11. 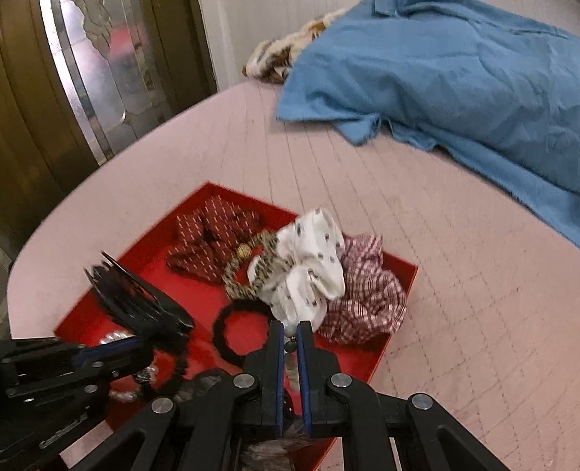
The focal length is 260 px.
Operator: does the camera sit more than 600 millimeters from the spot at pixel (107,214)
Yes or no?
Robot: no
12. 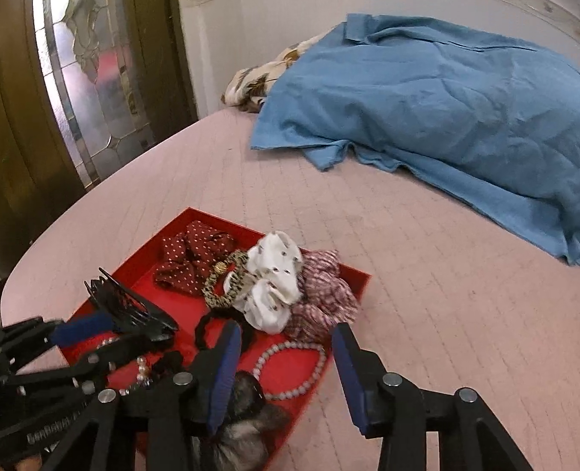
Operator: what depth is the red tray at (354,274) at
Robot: around 239 millimeters
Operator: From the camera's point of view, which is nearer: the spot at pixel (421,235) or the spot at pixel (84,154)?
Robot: the spot at pixel (421,235)
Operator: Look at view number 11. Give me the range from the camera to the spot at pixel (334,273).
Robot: around 151 millimeters
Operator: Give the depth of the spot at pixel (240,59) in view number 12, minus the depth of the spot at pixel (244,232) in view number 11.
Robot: 619 millimeters
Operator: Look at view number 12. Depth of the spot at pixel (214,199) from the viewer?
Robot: around 392 millimeters
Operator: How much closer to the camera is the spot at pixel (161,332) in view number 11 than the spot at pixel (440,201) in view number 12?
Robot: 214 millimeters
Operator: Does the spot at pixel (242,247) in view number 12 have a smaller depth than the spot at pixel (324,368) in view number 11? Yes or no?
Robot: no
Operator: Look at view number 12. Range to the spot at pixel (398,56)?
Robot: around 458 millimeters
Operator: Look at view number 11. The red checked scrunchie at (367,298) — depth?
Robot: around 161 millimeters
